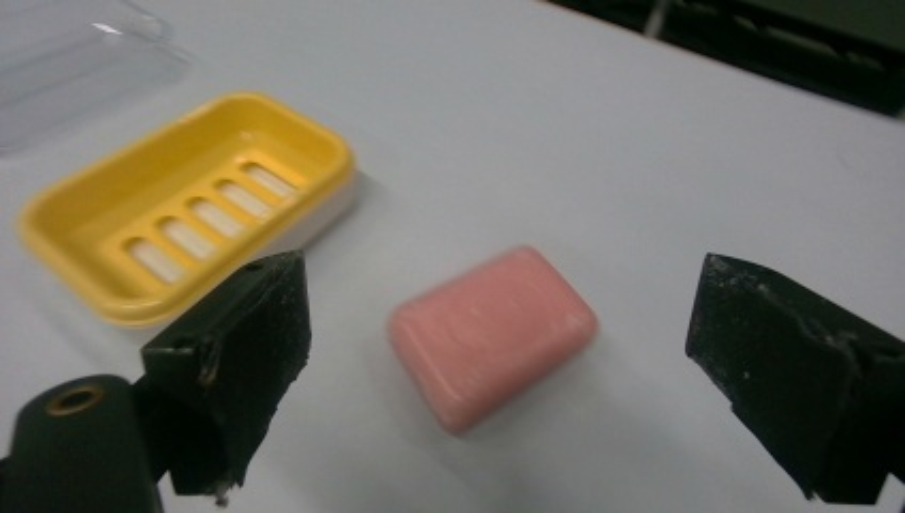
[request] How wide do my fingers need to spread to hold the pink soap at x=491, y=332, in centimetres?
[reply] 5.5 cm
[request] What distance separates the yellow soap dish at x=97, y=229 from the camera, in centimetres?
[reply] 21.6 cm
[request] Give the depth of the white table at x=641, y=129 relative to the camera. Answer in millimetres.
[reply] 324 mm
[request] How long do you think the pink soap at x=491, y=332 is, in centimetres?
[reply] 7.8 cm
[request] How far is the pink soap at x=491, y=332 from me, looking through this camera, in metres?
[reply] 0.185 m
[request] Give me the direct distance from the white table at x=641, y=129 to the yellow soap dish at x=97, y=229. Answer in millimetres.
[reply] 327 mm
